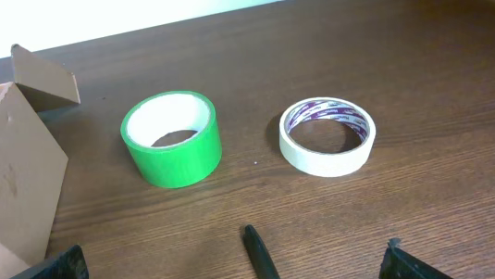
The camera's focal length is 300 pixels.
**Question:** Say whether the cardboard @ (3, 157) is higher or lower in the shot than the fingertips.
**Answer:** higher

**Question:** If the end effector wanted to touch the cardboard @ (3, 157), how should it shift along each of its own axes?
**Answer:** left 181 millimeters, down 29 millimeters, forward 135 millimeters

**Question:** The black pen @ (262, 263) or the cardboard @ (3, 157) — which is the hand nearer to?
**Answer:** the black pen

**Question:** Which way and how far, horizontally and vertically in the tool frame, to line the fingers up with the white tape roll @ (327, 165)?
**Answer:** right 83 millimeters, down 53 millimeters

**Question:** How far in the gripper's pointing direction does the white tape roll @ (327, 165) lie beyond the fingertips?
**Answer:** ~169 millimeters

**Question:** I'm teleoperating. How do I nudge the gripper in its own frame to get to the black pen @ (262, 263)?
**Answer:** right 20 millimeters, down 93 millimeters, forward 91 millimeters

